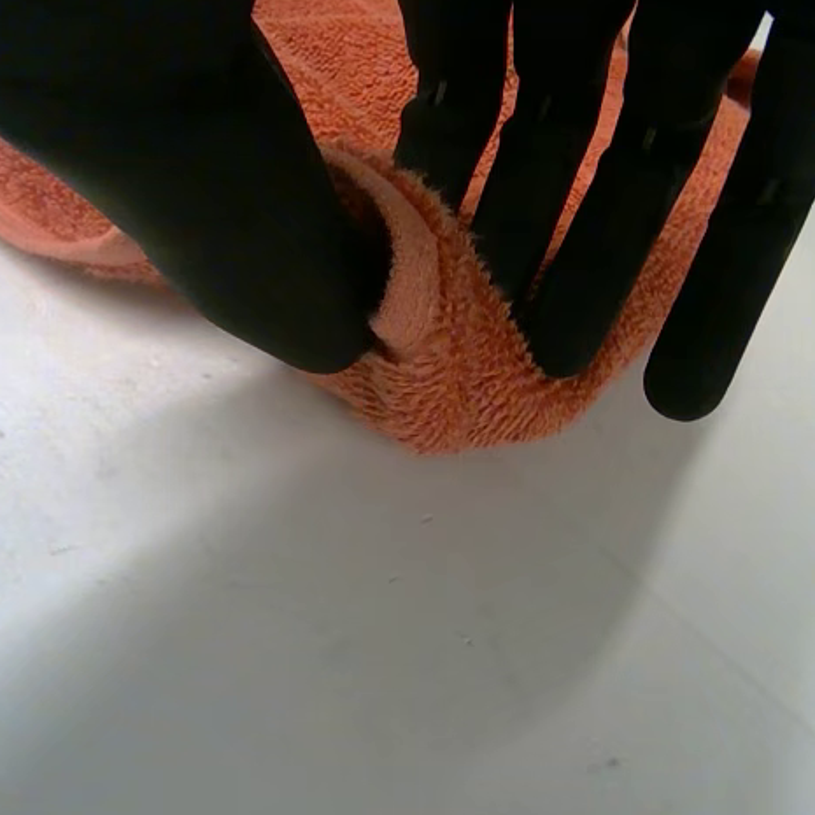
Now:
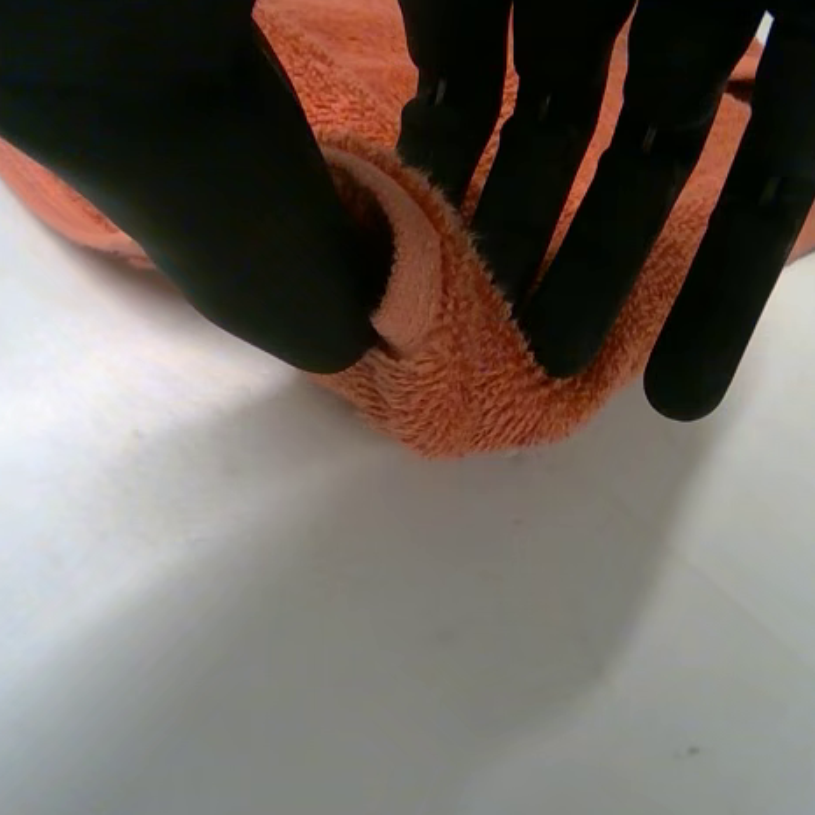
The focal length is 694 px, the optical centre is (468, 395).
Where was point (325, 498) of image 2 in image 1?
[213, 499]
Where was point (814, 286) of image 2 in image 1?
hidden
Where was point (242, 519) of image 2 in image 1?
[118, 524]
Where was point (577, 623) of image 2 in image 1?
[490, 627]
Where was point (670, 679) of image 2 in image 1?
[590, 684]
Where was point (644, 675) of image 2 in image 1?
[561, 682]
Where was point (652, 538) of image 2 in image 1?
[575, 535]
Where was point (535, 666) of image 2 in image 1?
[442, 676]
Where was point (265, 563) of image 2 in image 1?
[142, 572]
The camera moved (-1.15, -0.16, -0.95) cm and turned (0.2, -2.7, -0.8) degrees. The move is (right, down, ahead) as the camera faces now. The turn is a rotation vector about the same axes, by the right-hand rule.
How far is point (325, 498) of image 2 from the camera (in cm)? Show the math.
Match in image 1: (213, 499)
Lens distortion: small
With the camera's turn undone = (213, 499) rotated by (-0.2, 2.7, 0.8) degrees = (248, 497)
Parallax in x = 248 - 325 = -77 px
Pixels from centre = 248 - 468 = -220 px
Depth = (focal length · move right - pixels from centre · move ahead) / parallax = (694 · (-1.15) - (-220) · (-0.95)) / (-77) = (-798.1 - 209) / (-77) = -1007.1 / (-77) = 13.1 cm
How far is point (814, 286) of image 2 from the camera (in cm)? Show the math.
Match in image 1: hidden, so can't triangulate
Estimated depth ≈ 22.7 cm
